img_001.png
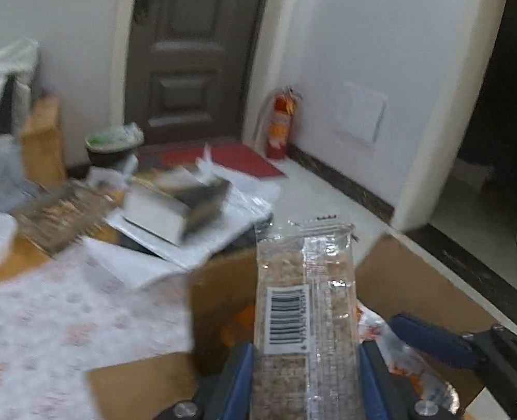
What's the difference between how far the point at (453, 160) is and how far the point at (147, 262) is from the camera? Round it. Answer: Roughly 44 inches
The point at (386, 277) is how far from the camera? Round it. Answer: Roughly 9 inches
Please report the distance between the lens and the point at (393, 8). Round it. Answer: Roughly 51 inches
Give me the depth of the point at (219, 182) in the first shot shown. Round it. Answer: Roughly 19 inches
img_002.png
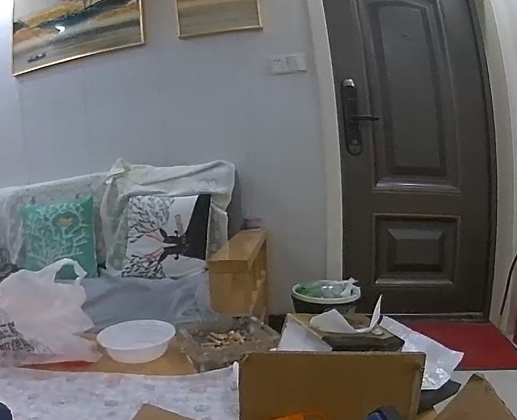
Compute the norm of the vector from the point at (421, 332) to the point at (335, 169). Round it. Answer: Roughly 36 inches
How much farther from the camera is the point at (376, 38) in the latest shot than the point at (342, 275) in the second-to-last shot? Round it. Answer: 75 inches
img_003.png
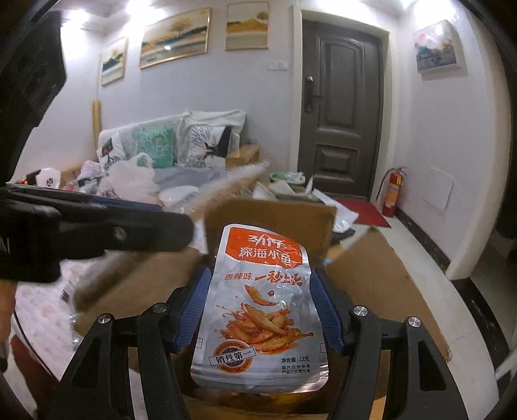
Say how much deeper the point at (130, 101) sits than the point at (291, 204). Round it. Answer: Roughly 54 inches
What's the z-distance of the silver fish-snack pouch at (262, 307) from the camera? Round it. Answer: Roughly 4 inches
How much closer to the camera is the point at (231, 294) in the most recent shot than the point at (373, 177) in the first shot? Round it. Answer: 60 inches
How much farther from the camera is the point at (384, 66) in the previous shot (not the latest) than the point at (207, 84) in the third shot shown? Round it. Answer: 23 inches
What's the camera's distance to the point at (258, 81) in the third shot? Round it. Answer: Roughly 57 inches
